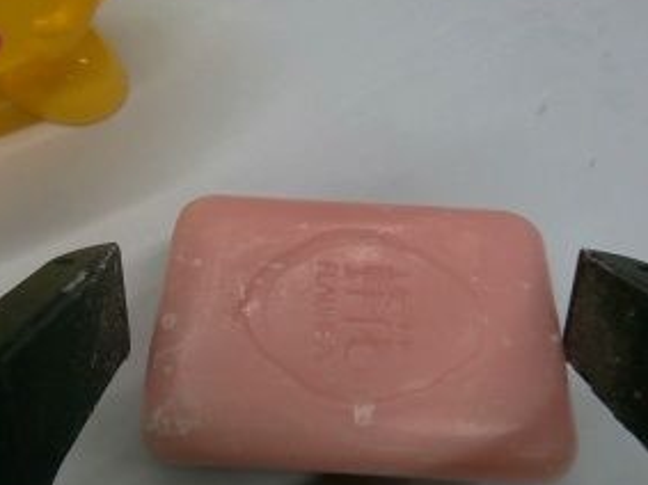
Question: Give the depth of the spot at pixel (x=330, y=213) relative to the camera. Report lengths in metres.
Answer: 0.098

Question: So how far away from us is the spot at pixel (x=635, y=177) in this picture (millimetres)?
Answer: 146

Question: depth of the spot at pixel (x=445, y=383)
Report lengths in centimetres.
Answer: 7.6

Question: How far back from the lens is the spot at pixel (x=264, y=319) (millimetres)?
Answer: 78

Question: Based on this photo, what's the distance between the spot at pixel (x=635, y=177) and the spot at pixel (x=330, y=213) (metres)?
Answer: 0.100

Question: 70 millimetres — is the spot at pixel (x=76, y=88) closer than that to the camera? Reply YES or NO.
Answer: NO

